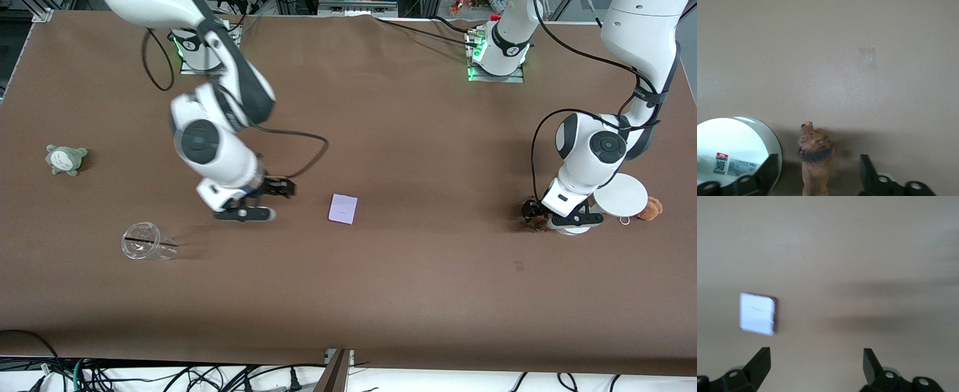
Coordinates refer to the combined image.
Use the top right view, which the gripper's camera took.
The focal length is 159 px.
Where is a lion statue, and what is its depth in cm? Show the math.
Pixel: (816, 163)
Edges: (801, 158), (832, 158)
Apparent size = 832 − 801 = 31 px
True size ≈ 3.0 cm
Depth = focal length × true size ÷ apparent size = 159 × 3.0 ÷ 31 = 15.4 cm
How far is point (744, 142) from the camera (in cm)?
18.1
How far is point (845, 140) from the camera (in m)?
0.208
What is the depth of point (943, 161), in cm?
19.9
